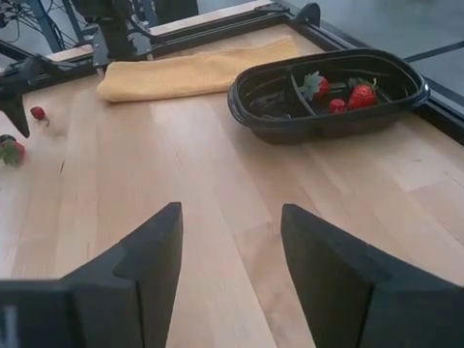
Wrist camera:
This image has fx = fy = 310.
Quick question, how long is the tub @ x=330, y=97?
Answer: About 24 cm
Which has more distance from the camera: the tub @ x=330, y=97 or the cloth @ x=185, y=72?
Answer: The cloth
